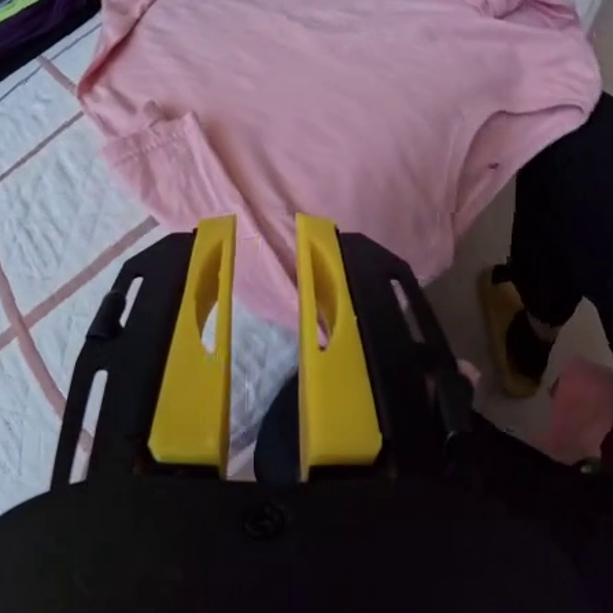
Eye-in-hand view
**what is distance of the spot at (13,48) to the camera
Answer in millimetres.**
400 mm, roughly.

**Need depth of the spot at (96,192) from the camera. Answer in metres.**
That's 0.301 m.

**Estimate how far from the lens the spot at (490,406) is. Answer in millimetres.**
Roughly 794 mm.

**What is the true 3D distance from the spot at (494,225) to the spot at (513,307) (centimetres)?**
Somewhere around 25.1 cm.

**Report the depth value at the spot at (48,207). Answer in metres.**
0.302 m from the camera.

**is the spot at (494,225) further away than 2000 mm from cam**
No.

